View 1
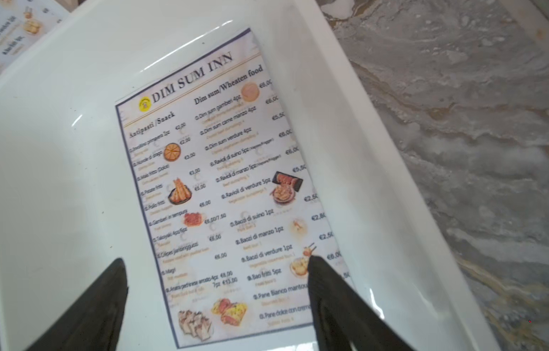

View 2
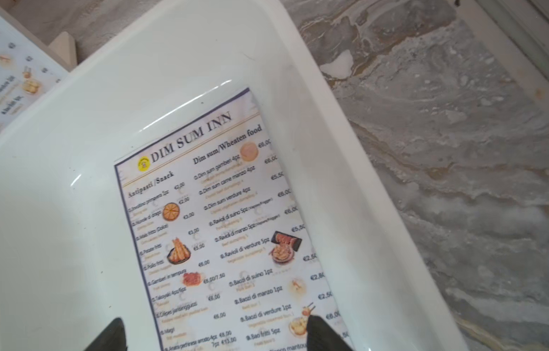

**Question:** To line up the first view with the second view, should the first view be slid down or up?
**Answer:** down

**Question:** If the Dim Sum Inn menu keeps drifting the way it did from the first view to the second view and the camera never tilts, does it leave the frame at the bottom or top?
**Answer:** bottom

